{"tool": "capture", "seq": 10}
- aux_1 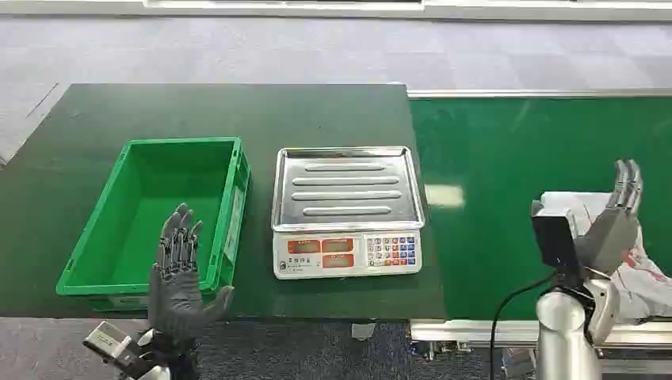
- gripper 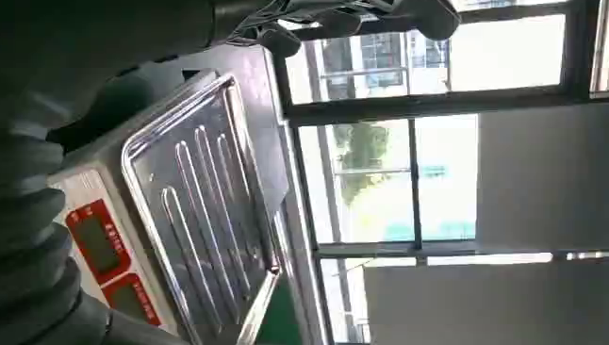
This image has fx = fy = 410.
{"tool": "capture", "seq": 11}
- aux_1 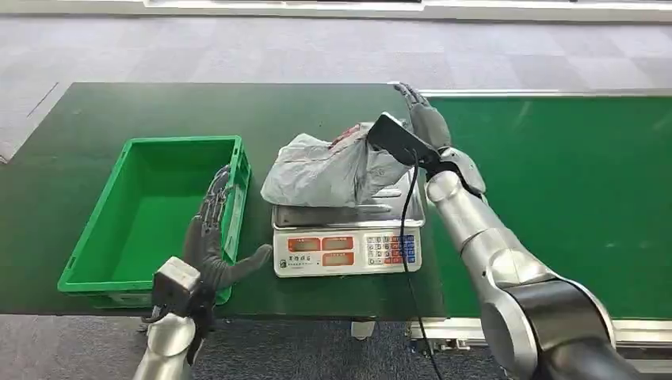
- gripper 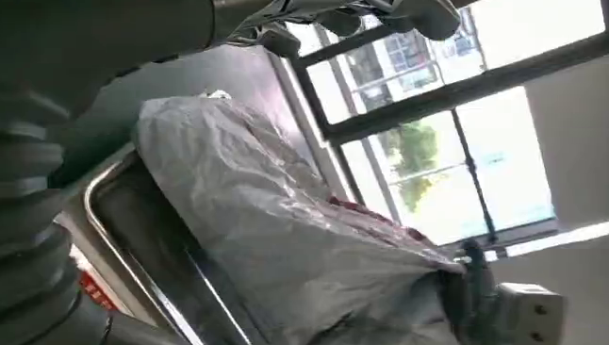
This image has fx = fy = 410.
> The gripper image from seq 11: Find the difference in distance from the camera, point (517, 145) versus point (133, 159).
about 2.58 m
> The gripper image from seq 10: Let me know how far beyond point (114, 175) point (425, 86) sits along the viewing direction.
about 2.67 m
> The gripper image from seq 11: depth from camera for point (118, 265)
about 0.35 m
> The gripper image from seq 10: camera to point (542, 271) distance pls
about 3.19 m
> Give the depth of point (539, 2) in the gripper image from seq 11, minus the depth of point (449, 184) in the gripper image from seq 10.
-0.77 m
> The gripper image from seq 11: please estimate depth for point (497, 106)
about 2.90 m
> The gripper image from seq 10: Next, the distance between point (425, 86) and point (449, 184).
about 0.86 m
